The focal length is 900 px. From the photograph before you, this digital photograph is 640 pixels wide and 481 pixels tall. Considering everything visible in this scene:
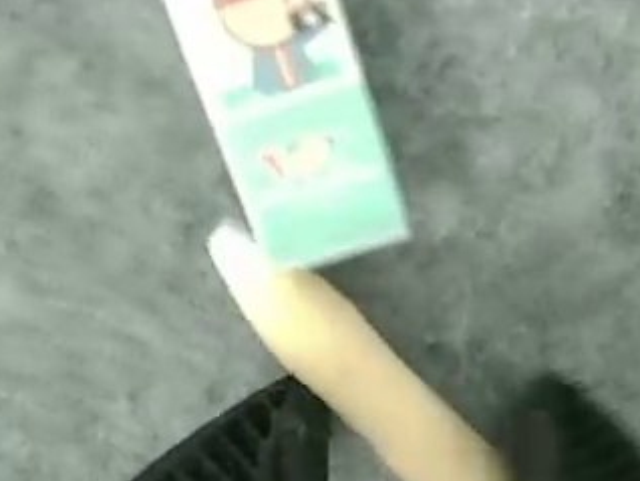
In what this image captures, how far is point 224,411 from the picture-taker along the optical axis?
0.117m

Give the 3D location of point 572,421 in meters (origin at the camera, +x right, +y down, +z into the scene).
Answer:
(0.031, 0.023, 0.110)

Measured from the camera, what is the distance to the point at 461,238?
106 millimetres

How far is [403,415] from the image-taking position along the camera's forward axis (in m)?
0.110

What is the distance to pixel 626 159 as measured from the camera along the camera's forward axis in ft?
0.333

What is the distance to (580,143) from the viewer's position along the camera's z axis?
3.99 inches

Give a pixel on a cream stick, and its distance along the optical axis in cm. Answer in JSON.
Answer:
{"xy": [351, 357], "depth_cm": 10.9}

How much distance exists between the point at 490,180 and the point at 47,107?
50mm

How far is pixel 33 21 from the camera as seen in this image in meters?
0.102

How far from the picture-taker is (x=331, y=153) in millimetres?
93

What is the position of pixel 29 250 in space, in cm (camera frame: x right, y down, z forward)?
(-3.4, 0.1, 11.1)

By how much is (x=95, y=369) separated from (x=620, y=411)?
0.067 meters

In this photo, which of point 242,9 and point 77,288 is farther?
point 77,288

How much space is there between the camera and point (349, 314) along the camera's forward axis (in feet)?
0.360

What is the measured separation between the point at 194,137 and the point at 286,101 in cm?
1.8

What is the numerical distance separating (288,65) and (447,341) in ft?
0.134
